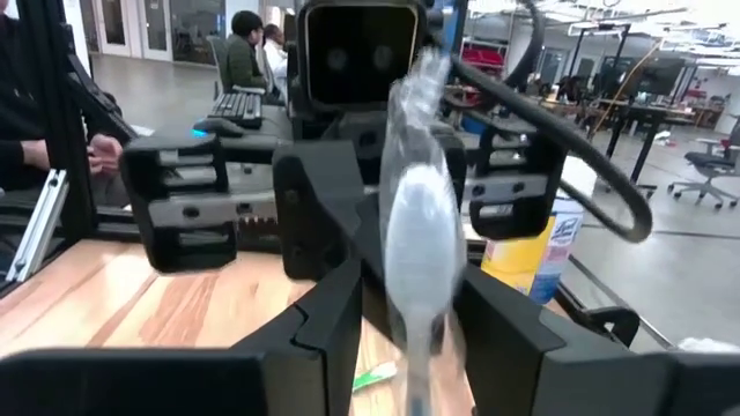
How does the arm need to move the fingertips, in the gripper frame, to reach the plastic-wrapped toothbrush at pixel (420, 249) in millimetres?
=> 1 to the right; 17 up; 19 back
